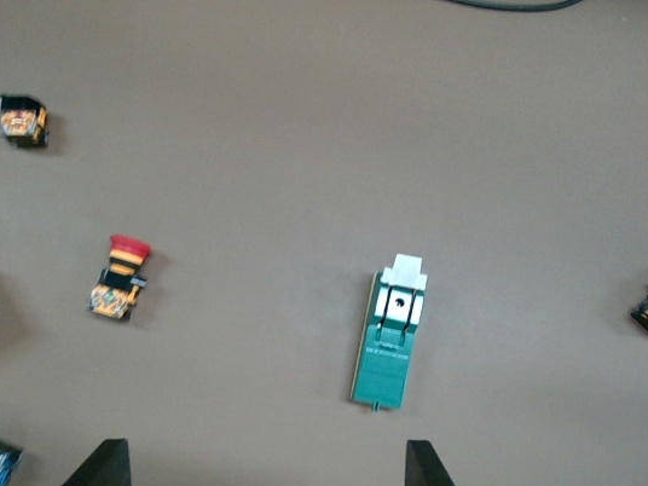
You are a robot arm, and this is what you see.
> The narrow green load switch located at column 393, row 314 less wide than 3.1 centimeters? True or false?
False.
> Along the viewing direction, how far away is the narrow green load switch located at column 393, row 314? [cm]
About 40.3 centimeters from the camera.
